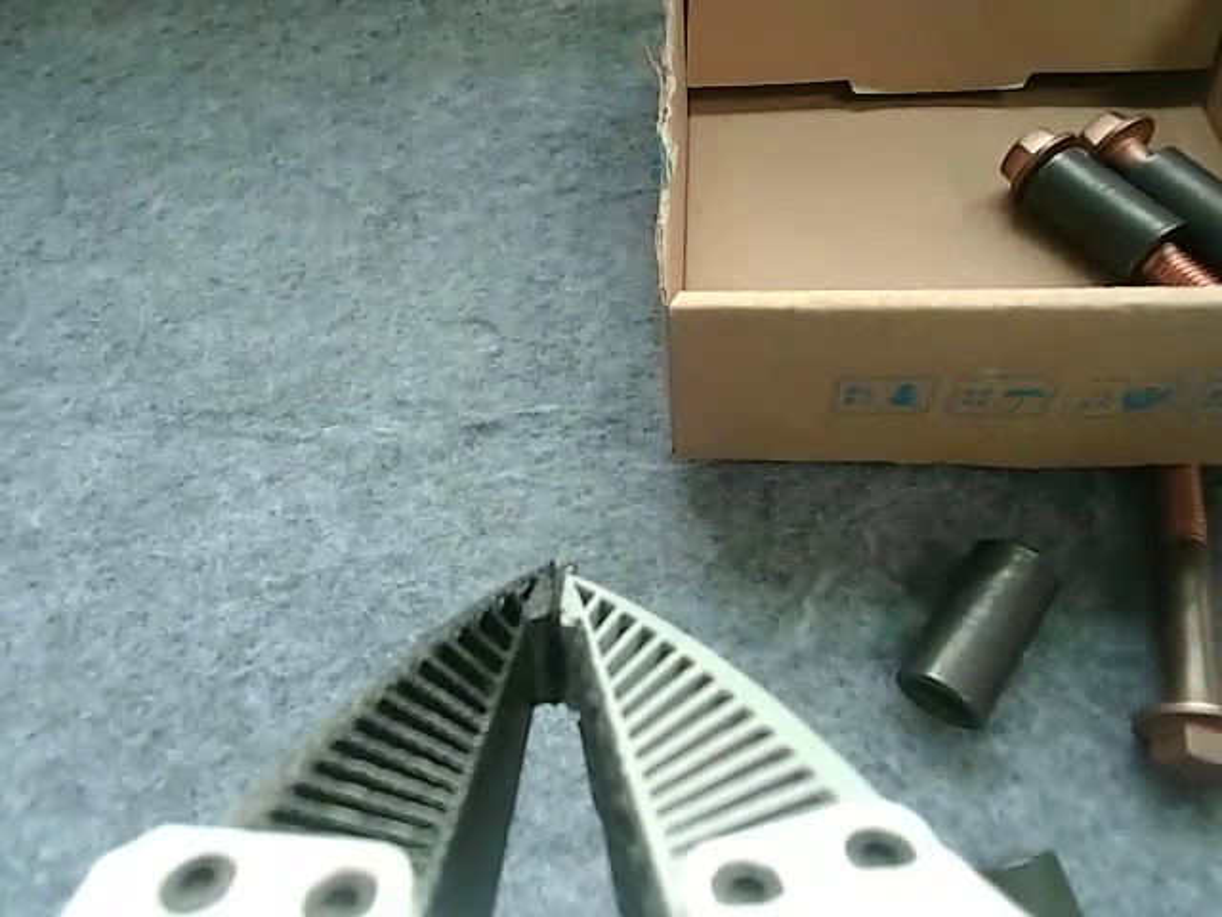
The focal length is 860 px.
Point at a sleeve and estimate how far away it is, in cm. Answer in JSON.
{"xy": [978, 633], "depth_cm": 16.3}
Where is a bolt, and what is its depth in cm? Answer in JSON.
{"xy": [1184, 640], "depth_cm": 16.5}
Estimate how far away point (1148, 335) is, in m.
0.151
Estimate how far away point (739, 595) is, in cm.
18.8
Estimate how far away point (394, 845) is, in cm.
8.0
